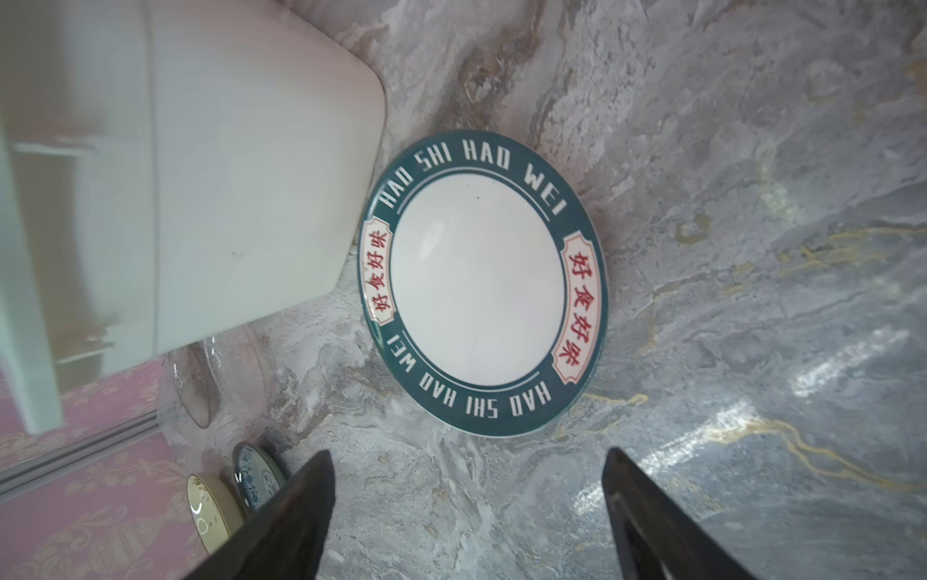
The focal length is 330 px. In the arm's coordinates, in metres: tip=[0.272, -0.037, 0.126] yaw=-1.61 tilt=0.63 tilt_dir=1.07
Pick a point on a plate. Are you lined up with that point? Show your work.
Plate: at (481, 264)
Where the gripper would land if lowered straight down: (566, 346)
Gap right in the picture ≈ -0.058 m
Gap up in the picture ≈ 0.038 m
Picture right, in the arm's axes = (cos(yaw), sin(yaw)) = (cos(-1.61), sin(-1.61)) = (-0.039, -0.999)
Picture up, in the arm's axes = (-sin(yaw), cos(yaw)) = (0.999, -0.039)
Move = gap right * picture right + gap up * picture up = -0.058 * (-0.039, -0.999) + 0.038 * (0.999, -0.039) = (0.040, 0.056) m
Target = tip + move = (0.272, -0.037) + (0.040, 0.056) = (0.312, 0.019) m
Distance to move = sqrt(0.040^2 + 0.056^2) = 0.069 m
Lined up (within 0.02 m)? 0.069 >= 0.02, so no
